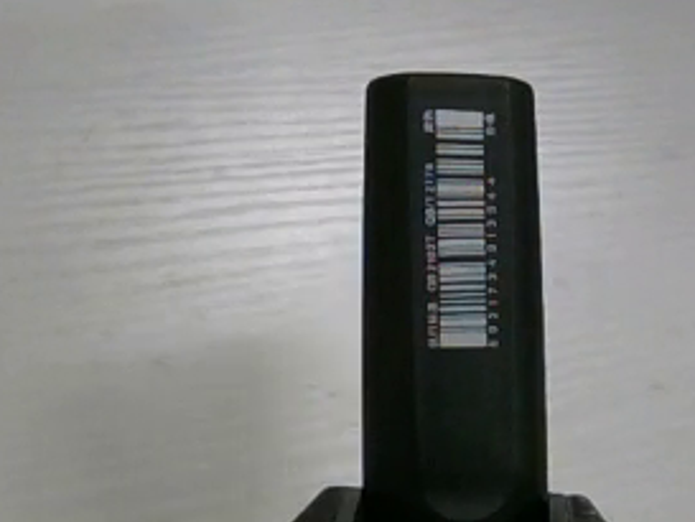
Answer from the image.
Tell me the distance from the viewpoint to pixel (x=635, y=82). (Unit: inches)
10.7
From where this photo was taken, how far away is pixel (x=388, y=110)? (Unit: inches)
5.6
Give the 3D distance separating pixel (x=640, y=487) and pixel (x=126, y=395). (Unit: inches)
5.1
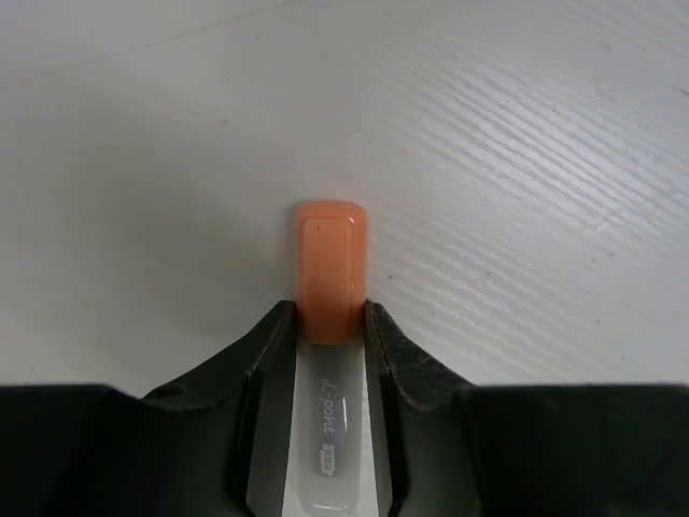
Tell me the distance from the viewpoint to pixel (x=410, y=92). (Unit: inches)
5.3
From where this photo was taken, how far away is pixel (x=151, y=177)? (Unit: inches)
5.6
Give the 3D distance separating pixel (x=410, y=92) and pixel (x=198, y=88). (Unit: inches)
2.7
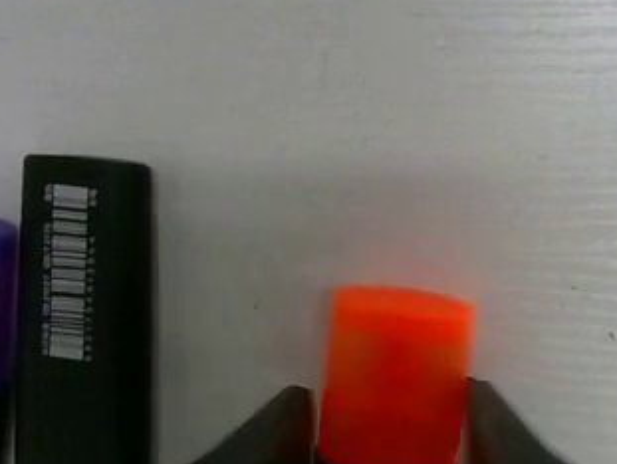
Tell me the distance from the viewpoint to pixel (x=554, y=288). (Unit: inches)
5.5
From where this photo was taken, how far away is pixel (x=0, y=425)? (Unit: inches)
6.4
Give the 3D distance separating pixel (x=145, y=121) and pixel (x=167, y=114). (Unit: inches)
0.2
